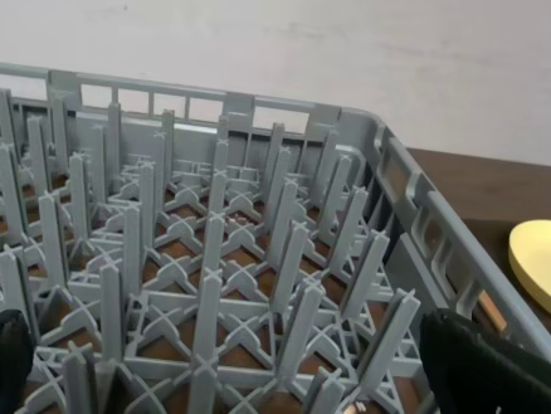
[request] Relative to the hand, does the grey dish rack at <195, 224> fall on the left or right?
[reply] Left for the grey dish rack at <195, 224>.
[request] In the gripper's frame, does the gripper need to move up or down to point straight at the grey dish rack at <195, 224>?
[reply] Move the gripper down.
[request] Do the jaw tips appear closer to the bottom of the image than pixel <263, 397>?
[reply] No.
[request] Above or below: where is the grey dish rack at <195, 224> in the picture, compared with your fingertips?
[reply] In the picture, the grey dish rack at <195, 224> is above the fingertips.
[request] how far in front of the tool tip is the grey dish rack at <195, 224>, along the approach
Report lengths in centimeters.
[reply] Around 25 cm to go.
